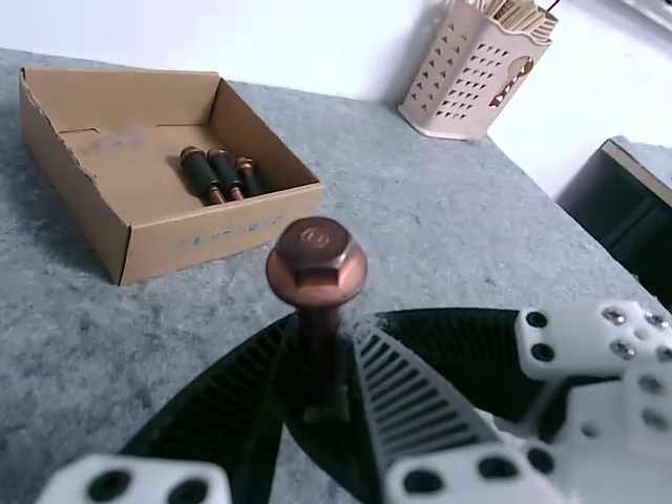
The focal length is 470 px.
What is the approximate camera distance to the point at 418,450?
0.264 ft

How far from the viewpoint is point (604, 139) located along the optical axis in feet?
3.40

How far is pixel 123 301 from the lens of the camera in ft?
0.90

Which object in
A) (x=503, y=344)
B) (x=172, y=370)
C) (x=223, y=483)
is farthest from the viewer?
(x=172, y=370)

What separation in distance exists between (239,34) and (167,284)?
33.4cm

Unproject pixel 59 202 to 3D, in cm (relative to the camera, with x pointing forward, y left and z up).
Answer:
(30.8, 18.0, 3.1)

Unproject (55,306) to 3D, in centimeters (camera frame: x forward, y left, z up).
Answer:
(25.5, 15.1, -3.0)

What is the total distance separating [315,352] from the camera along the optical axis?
0.12m

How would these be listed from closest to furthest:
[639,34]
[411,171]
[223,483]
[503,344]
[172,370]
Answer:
[223,483], [503,344], [172,370], [411,171], [639,34]

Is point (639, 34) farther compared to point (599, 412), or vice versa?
point (639, 34)

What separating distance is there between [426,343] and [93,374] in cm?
17.8

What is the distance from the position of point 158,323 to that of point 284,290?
0.621 ft

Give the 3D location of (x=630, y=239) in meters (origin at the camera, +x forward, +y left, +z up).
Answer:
(1.199, -0.742, 0.026)

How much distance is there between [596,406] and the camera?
117 millimetres

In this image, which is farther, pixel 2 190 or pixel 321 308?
pixel 2 190

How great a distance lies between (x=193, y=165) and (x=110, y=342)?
164 mm

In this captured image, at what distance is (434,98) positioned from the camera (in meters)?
0.64

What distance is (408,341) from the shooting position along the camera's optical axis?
146mm

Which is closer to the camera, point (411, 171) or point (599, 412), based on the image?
point (599, 412)

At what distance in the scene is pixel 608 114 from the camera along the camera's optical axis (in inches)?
38.31

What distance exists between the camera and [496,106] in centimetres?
70.1

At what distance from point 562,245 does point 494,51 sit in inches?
10.37

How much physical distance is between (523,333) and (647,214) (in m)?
1.24
